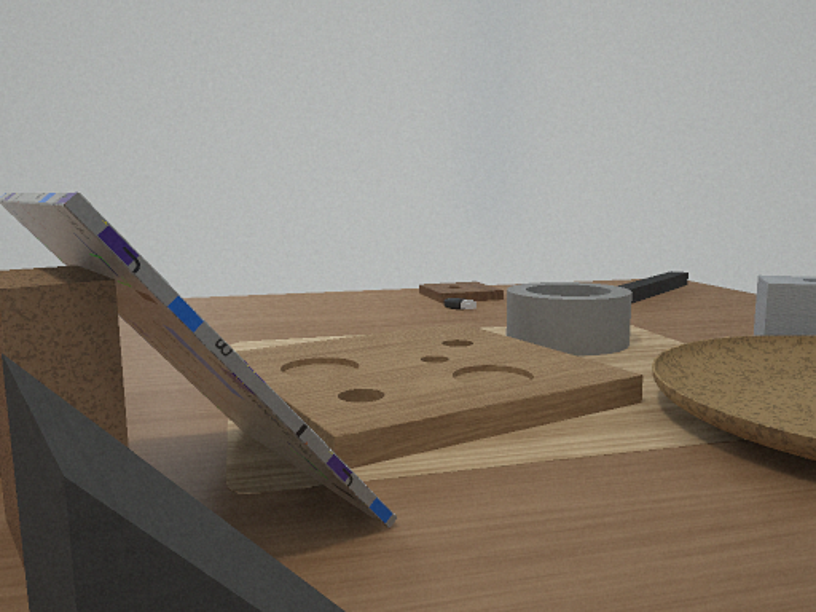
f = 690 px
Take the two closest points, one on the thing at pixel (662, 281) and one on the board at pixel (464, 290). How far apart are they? 13 cm
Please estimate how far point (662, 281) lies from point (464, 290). 27 cm
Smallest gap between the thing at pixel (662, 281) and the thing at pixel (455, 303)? 17 cm
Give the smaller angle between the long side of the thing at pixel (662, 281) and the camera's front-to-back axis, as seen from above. 40°
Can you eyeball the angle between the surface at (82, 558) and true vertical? 0°
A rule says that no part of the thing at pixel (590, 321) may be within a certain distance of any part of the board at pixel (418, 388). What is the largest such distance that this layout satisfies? 3 cm
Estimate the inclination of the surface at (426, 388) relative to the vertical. 90°
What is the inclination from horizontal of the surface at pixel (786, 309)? 90°
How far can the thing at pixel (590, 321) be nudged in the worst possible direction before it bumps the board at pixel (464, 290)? 19 cm
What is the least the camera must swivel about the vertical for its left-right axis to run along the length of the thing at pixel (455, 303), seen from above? 41°
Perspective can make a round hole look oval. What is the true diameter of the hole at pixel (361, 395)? 3 cm
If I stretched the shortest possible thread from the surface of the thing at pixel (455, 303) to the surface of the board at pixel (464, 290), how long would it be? 3 cm
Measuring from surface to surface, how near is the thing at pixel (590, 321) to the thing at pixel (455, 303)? 12 cm
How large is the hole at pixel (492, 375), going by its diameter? 5 cm
